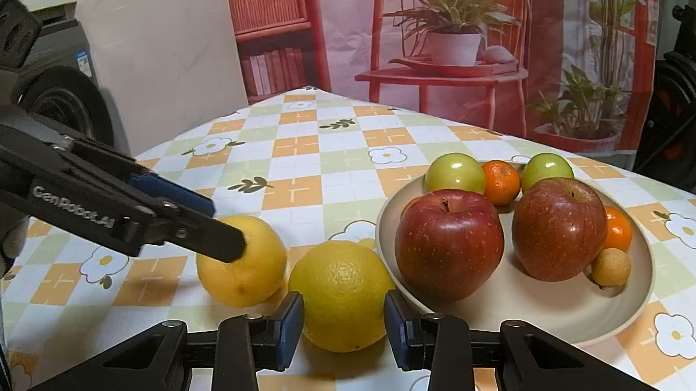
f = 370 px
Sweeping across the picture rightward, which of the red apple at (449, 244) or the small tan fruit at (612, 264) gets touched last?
The small tan fruit
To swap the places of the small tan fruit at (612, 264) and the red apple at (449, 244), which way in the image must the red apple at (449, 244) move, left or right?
Right
